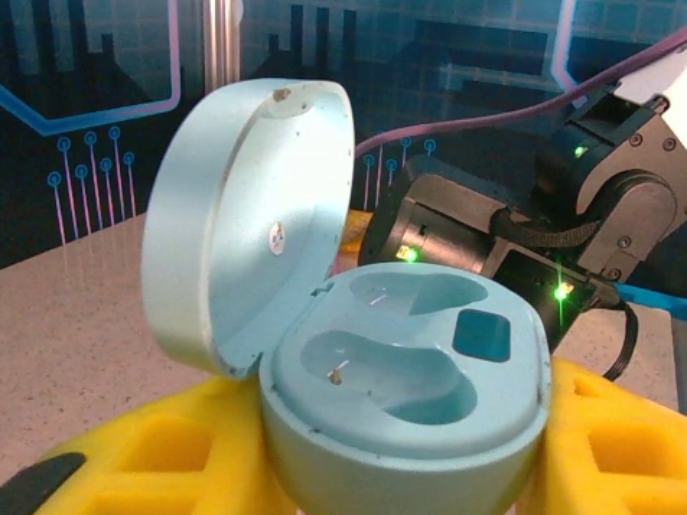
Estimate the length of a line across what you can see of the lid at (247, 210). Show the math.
Actual size ≈ 3.7 cm
Edge pixels: (205, 368), (282, 80)
Apparent size = √((282 − 205)² + (368 − 80)²) = 298 px
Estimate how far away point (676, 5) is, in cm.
62.2
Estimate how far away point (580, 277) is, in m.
0.287
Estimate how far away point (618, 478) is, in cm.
6.3
